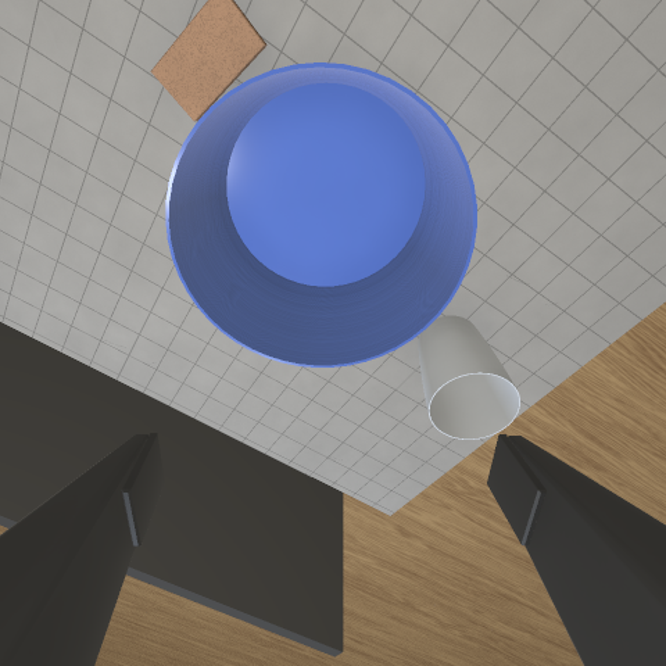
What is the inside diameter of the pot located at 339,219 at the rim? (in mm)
200 millimeters
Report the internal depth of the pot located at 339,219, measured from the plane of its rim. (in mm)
123 millimeters
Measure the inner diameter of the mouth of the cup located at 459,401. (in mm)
75 millimeters
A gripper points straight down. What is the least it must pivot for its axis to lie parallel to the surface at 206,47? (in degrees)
90 degrees
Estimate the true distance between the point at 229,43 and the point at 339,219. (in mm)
164 millimeters
